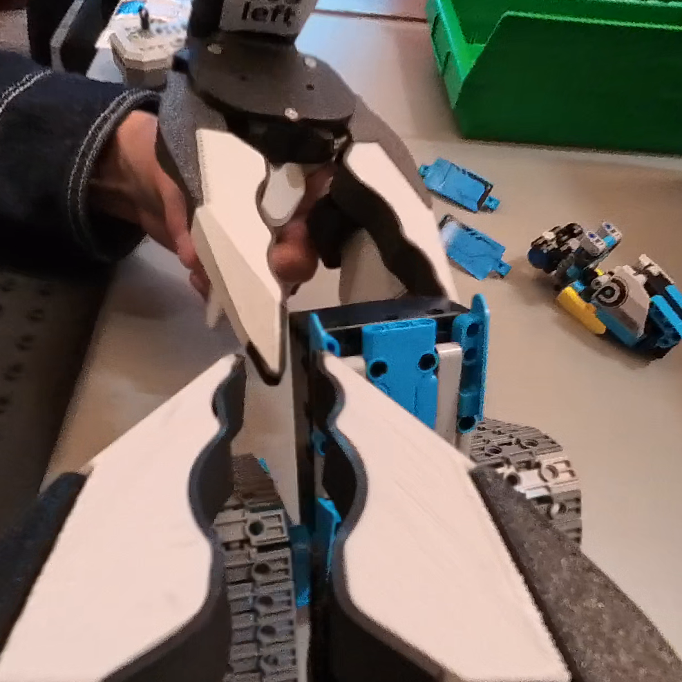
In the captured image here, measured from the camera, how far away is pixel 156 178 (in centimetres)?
28.4

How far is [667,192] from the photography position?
52.4 centimetres

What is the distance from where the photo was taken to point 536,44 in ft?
1.559

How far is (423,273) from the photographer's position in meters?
0.217

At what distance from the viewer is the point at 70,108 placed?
31.9 cm

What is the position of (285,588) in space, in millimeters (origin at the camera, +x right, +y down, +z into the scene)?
(-20, 86, 181)

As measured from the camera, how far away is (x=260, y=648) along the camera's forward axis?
18.2 cm

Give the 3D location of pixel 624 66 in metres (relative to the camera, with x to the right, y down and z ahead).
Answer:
(0.216, -0.207, 0.497)

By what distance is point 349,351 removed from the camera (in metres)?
0.173

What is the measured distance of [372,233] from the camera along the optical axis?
0.778 ft

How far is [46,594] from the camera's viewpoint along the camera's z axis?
2.57 inches
